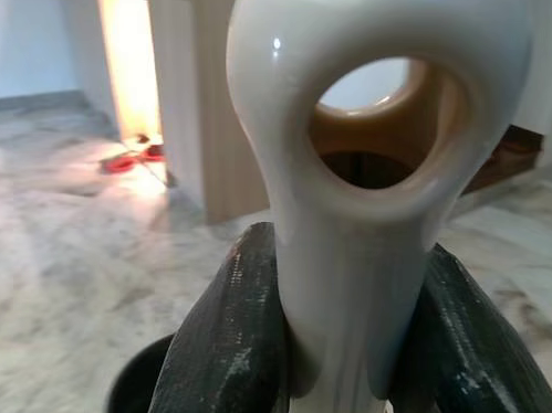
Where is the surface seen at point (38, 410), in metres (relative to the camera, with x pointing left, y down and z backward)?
(0.486, 0.418, -0.945)

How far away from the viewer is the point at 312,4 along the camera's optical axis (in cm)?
6.4

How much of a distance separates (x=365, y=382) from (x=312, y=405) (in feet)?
0.040

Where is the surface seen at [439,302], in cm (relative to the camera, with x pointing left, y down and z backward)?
(-2.5, 1.5, -6.7)

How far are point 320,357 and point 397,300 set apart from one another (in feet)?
0.051

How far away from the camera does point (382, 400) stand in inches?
3.17

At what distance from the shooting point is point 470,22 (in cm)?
6.3

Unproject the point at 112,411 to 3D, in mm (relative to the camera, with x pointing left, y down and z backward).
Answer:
(250, 314, -700)

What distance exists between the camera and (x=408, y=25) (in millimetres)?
63

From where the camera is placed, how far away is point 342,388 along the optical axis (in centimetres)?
7.3

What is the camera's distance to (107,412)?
0.694 metres

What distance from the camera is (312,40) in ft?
0.215

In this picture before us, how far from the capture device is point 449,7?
0.061 meters

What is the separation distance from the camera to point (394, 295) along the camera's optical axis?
0.061 m
